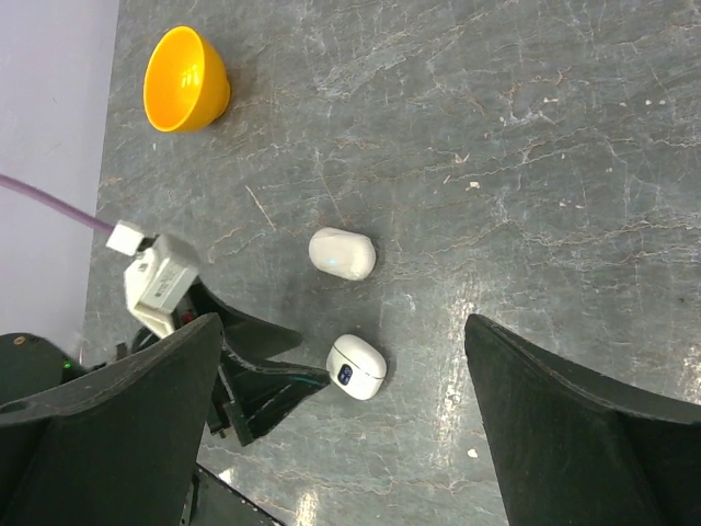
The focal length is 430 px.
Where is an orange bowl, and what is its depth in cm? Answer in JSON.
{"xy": [186, 84], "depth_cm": 49.7}
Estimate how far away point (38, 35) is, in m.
0.640
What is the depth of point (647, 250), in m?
0.263
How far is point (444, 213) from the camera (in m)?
0.340
